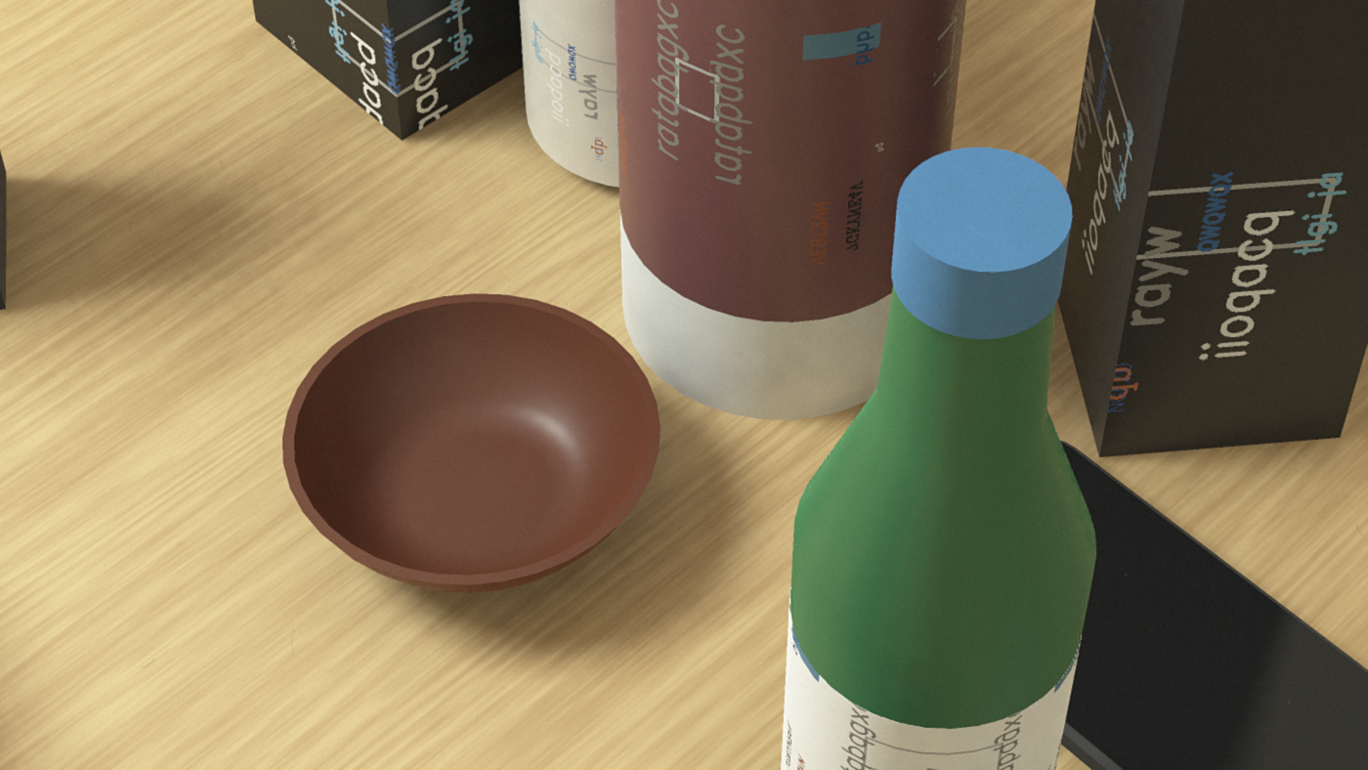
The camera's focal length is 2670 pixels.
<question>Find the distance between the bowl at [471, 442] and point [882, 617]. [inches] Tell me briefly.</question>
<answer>That's roughly 9.1 inches.</answer>
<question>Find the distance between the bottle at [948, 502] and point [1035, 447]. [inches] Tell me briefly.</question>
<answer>That's roughly 0.8 inches.</answer>
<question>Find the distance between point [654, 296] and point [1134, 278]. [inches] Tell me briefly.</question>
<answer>That's roughly 5.1 inches.</answer>
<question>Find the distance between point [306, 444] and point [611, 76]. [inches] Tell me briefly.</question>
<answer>That's roughly 5.4 inches.</answer>
